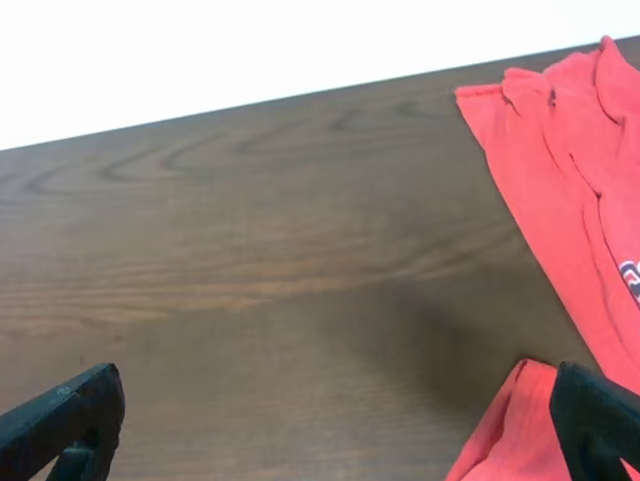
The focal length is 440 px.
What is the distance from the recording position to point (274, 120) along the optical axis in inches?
24.33

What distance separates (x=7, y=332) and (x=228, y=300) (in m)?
0.24

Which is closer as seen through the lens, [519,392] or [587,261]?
[519,392]

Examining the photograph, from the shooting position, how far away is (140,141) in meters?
0.64

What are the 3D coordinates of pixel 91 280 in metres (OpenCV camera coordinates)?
(-0.256, 0.045, 0.497)

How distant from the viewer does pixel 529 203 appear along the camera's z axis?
0.45m

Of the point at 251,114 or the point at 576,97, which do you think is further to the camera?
the point at 251,114

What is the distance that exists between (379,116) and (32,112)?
19.85 inches

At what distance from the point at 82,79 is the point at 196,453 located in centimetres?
51.8

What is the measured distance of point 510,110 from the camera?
0.52 metres

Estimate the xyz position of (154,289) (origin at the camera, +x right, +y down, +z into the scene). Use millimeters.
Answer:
(-177, 53, 474)

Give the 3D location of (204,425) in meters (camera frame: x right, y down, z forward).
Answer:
(-0.098, 0.158, 0.375)

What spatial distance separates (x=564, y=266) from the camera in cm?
40.1

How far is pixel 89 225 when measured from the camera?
552mm

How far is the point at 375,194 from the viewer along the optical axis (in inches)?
19.79

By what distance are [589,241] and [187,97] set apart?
546 mm

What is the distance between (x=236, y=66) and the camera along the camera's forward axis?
60.0 centimetres

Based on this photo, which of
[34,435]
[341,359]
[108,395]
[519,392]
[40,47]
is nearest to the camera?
[34,435]

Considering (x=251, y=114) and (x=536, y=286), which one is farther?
(x=251, y=114)

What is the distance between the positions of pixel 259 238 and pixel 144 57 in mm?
306

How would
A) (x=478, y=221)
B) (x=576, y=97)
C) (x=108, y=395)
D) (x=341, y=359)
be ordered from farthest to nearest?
(x=576, y=97), (x=478, y=221), (x=341, y=359), (x=108, y=395)

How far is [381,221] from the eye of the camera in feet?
1.57

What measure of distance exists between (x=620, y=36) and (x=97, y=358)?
784 millimetres
